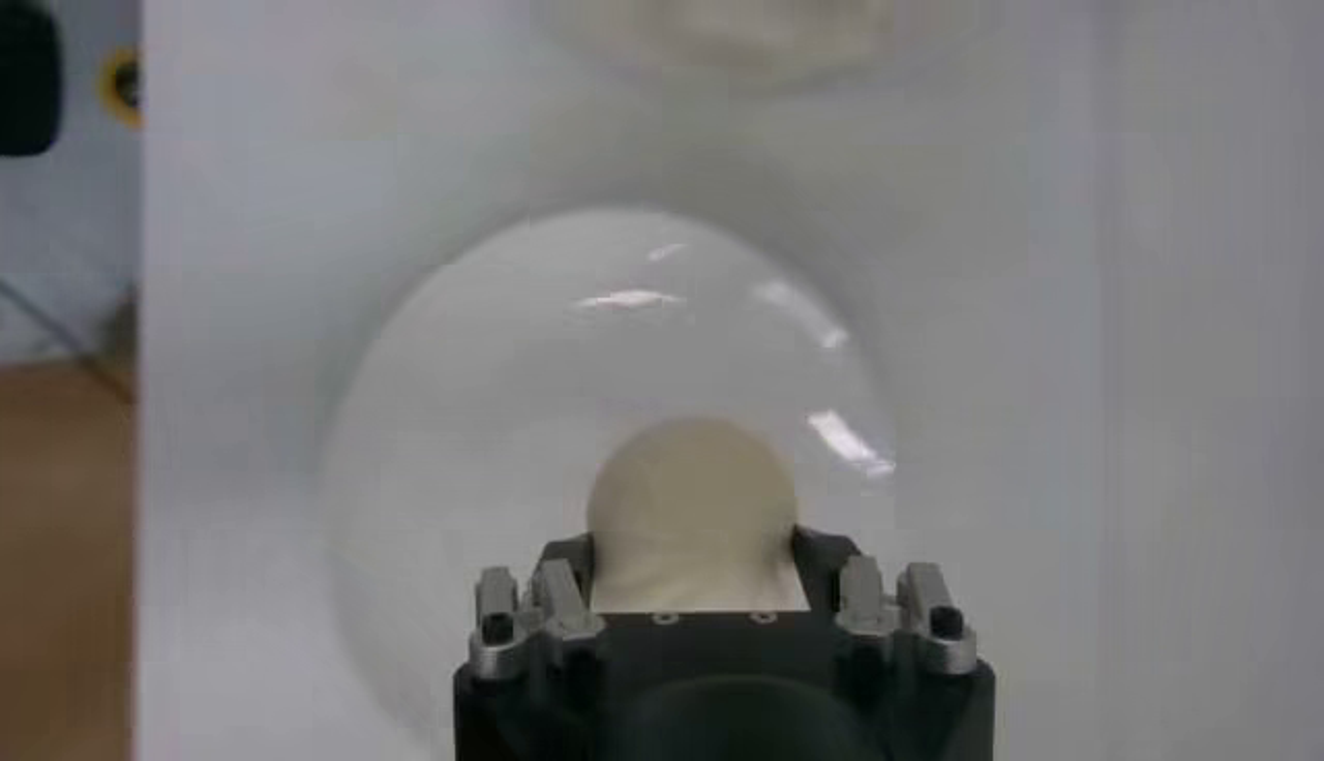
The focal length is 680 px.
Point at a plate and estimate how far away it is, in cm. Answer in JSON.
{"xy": [414, 455], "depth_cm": 34.4}
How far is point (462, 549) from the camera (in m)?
0.354
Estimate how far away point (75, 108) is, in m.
0.749
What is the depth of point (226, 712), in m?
0.331
